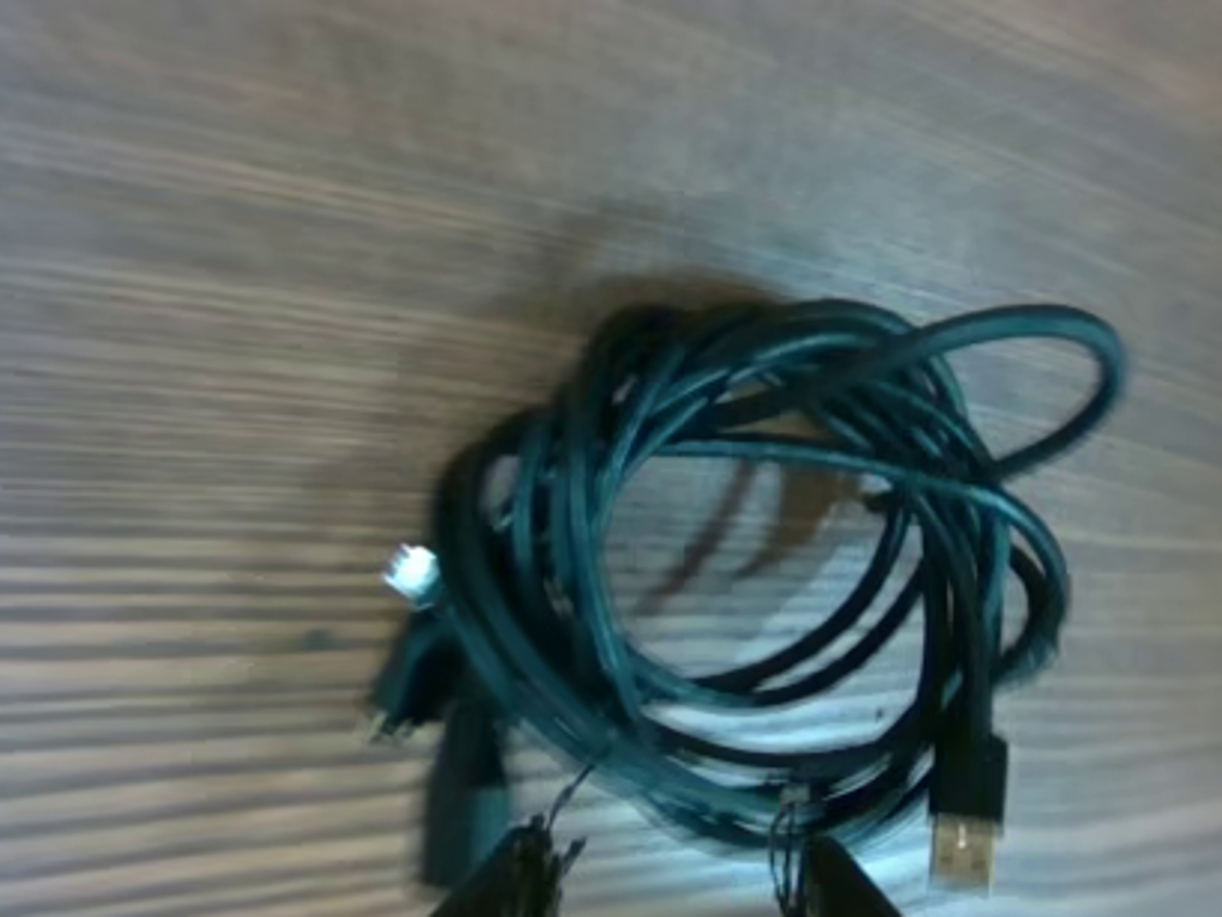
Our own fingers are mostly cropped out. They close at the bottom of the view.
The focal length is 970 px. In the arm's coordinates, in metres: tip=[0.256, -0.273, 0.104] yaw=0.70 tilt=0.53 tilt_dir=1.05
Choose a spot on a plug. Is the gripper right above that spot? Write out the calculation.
Plug: pixel (972, 763)
Going straight down, the gripper lands at: (399, 566)
Error right in the image: about 0.101 m
Error up in the image: about -0.040 m
Image right, in the arm's axes = (cos(yaw), sin(yaw)) = (cos(0.70), sin(0.70)) = (0.765, 0.644)
Image up, in the arm's axes = (-sin(yaw), cos(yaw)) = (-0.644, 0.765)
Move = error right * image right + error up * image up = 0.101 * (0.765, 0.644) + (-0.040) * (-0.644, 0.765) = (0.103, 0.034) m
Target = tip + move = (0.256, -0.273) + (0.103, 0.034) = (0.359, -0.239) m
Distance to move = sqrt(0.103^2 + 0.034^2) = 0.108 m
Lined up (within 0.02 m)? 0.108 >= 0.02, so no
